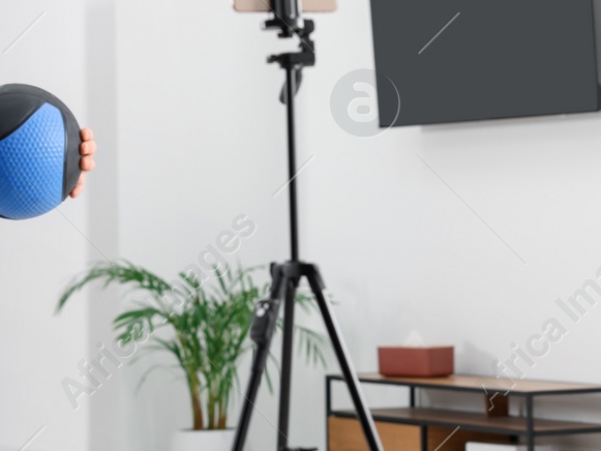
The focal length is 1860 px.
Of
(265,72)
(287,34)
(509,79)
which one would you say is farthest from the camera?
(265,72)

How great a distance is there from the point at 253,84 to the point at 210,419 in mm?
1338

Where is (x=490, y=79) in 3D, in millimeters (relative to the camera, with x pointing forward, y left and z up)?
(6025, -604, 465)

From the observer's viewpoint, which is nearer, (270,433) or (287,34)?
(287,34)

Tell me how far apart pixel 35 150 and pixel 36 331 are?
4.67 meters

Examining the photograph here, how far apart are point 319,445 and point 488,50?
1668 mm

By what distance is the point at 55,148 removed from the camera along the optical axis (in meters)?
2.70

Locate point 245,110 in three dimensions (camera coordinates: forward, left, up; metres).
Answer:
(7.08, 0.21, 0.44)

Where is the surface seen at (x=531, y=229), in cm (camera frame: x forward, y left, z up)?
(604, -74, -1)

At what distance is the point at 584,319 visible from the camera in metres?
5.85

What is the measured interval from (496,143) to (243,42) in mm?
1295

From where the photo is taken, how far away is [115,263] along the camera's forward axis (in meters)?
6.81

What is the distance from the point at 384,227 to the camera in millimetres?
6662

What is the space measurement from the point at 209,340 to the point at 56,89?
132 centimetres

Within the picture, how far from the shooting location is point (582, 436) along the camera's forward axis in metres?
5.82

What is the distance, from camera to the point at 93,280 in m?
6.89

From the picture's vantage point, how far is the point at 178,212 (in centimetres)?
694

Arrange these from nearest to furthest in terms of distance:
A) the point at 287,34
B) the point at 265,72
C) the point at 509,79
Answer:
1. the point at 287,34
2. the point at 509,79
3. the point at 265,72

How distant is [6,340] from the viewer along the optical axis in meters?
7.44

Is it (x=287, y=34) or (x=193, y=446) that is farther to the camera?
(x=193, y=446)

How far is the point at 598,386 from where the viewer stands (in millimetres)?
5694

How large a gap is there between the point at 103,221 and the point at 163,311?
57 cm
